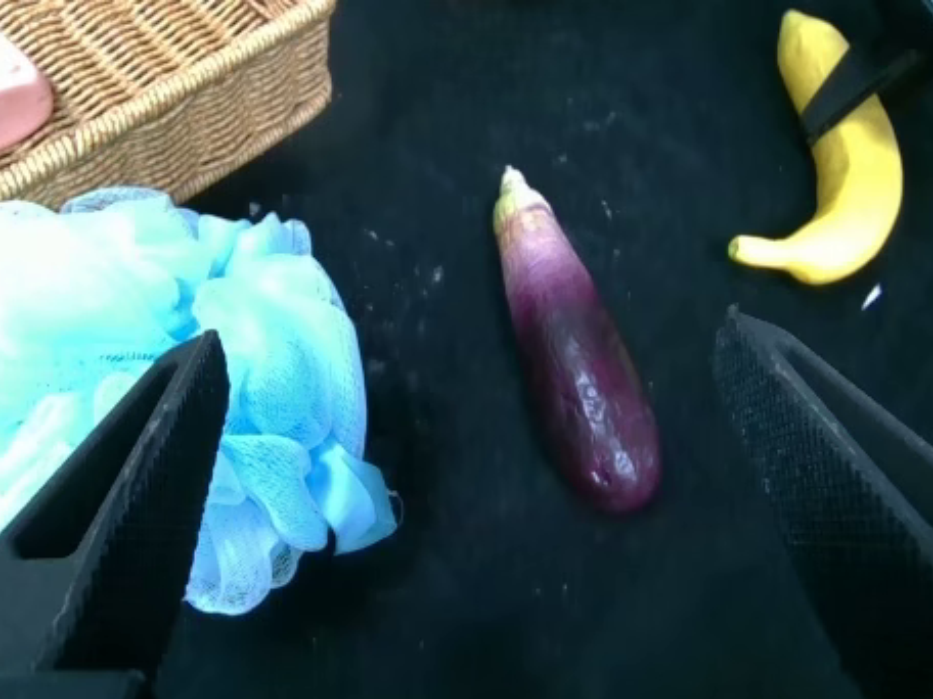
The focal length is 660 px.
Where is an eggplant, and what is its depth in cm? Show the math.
Location: (582, 377)
Edges: (522, 358), (611, 323)
Size in the image = sqrt((611 - 522)**2 + (358 - 323)**2) = 96 px
True size ~ 3.9 cm
Depth = focal length * true size / size in the image = 660 * 3.9 / 96 = 26.8 cm
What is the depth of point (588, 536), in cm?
27.2
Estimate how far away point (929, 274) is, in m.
0.355
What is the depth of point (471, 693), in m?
0.243
